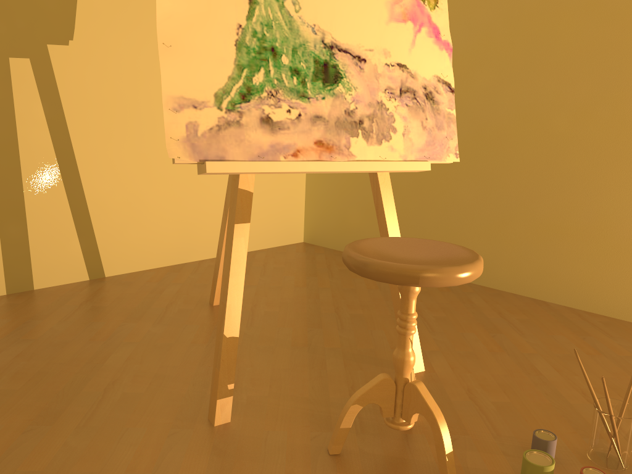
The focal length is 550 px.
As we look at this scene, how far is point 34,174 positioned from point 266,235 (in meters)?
1.54

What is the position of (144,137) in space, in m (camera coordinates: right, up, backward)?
(-0.93, 0.54, -2.97)

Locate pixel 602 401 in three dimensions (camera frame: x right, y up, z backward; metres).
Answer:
(0.77, -0.44, -1.48)

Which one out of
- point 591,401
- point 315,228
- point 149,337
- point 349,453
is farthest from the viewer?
point 315,228

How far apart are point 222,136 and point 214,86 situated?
0.14 m

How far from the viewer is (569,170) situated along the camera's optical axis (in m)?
2.68

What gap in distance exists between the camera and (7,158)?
2.50m

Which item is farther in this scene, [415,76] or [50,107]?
[50,107]

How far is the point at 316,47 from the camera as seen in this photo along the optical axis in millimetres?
1659

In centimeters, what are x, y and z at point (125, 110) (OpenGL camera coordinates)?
(-100, 66, -287)

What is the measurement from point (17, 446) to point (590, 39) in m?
2.76

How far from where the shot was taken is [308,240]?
398 cm

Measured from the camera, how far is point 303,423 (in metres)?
1.58

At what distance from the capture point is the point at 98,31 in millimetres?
2698

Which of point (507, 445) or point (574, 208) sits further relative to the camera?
point (574, 208)

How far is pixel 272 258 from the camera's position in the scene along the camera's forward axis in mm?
3500

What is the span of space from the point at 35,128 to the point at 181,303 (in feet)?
3.50

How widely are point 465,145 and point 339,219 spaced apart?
1049mm

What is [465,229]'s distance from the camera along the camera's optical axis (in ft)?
10.2

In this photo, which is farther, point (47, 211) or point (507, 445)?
point (47, 211)

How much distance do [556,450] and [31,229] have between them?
2.40 m

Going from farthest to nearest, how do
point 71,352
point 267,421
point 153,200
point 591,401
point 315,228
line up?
point 315,228, point 153,200, point 71,352, point 591,401, point 267,421

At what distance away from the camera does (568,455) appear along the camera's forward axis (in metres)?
1.48
